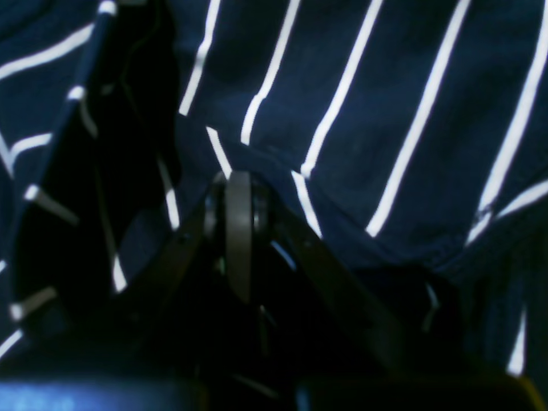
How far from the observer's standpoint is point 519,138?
0.105 metres

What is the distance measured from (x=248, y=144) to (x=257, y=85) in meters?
0.024

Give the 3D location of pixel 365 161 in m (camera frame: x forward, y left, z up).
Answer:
(0.111, -0.031, 0.015)

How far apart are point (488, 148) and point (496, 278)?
0.134 feet

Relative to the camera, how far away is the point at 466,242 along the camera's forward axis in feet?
0.338

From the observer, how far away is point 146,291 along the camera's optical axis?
60 mm

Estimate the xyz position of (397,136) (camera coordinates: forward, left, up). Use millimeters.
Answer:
(109, -41, 23)

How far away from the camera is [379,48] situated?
0.112 metres

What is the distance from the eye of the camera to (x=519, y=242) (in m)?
0.104

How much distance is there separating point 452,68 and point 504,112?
2.1 cm

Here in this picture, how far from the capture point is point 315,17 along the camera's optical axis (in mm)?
115

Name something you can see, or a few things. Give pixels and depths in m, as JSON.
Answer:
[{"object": "T-shirt", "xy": [361, 104], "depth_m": 0.112}]

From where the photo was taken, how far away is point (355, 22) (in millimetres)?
113

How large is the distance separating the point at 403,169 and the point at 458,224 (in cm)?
2.4

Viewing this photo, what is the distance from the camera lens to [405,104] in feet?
0.358
